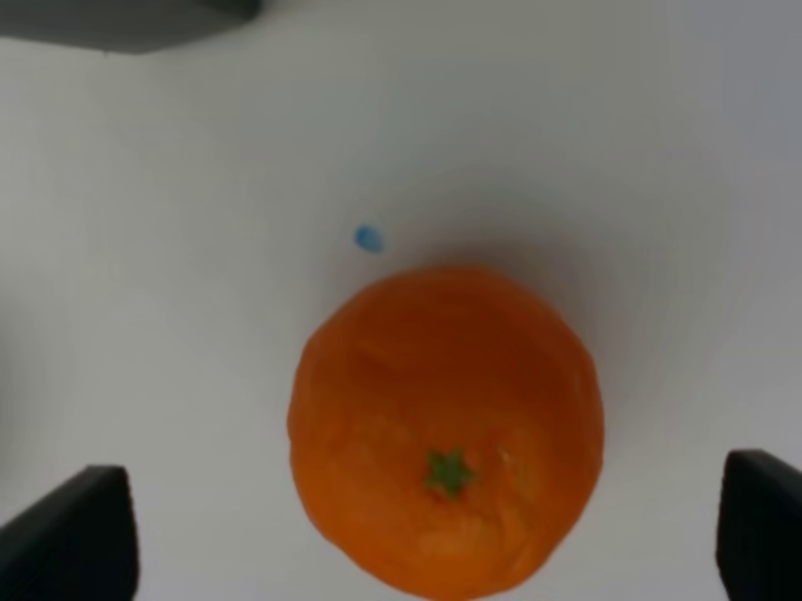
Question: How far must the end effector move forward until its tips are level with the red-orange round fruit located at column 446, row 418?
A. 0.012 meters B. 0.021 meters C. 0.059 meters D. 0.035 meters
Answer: D

